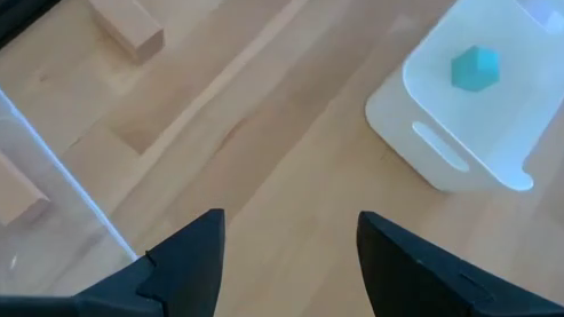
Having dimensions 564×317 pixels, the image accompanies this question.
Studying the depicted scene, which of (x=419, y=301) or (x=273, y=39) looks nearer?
(x=419, y=301)

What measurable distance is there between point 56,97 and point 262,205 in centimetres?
19.8

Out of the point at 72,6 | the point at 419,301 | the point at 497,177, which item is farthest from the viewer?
the point at 72,6

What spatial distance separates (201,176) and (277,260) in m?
0.10

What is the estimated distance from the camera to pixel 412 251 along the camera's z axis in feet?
0.25

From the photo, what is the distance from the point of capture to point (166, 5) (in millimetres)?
348

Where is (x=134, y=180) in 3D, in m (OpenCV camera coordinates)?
(-0.124, 0.018, 0.301)

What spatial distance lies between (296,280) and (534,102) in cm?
31.7

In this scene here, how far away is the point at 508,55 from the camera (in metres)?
0.42

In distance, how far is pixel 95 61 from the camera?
0.32 meters

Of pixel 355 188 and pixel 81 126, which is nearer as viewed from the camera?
pixel 81 126

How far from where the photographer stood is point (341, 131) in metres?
0.36

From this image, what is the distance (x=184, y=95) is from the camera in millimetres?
331

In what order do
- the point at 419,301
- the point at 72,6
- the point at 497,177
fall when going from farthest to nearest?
the point at 72,6, the point at 497,177, the point at 419,301

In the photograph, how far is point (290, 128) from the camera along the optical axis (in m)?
0.35

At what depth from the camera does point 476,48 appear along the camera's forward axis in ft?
1.26

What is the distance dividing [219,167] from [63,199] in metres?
0.13

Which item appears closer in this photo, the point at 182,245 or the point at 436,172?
the point at 182,245

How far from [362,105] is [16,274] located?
1.085 feet

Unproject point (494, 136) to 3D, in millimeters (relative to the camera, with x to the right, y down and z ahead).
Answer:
(220, -23, 397)

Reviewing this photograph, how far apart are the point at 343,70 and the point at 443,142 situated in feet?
0.41

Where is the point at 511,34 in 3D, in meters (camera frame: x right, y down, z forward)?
(0.244, -0.132, 0.409)

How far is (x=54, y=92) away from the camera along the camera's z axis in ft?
0.99
